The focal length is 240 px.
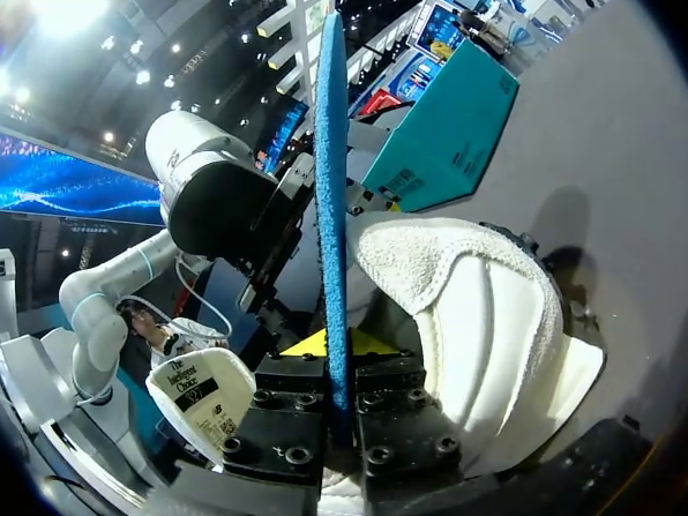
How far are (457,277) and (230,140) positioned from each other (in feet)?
0.749

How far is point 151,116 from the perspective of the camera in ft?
10.528

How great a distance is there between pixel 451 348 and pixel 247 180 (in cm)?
14.4

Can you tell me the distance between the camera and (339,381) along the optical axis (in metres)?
0.082

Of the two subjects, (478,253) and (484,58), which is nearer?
(478,253)

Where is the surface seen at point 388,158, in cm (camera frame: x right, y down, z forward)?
(7.4, -16.3, 37.7)

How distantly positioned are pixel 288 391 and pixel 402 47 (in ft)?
27.902

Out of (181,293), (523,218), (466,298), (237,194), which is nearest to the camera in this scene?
(466,298)

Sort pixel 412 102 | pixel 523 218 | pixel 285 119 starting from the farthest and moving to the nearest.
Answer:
pixel 285 119 → pixel 412 102 → pixel 523 218

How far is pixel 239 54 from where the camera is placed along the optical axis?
3.631 metres

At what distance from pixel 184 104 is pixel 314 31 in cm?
385.7

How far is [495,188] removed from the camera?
0.812ft

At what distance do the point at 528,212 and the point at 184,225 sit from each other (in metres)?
0.265

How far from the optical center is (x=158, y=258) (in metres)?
0.495

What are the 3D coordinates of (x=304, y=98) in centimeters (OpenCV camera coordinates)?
(-110.0, -440.2, 569.5)

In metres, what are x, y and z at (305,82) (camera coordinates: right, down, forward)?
(-1.070, -4.870, 5.492)

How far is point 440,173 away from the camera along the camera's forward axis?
31.8cm

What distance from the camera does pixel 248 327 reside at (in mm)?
2481

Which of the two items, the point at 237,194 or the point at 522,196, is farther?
the point at 522,196

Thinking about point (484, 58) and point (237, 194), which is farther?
point (484, 58)

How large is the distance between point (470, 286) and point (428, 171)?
319 millimetres

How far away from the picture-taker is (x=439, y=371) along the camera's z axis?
6.8cm

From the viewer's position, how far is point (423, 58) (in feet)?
16.611
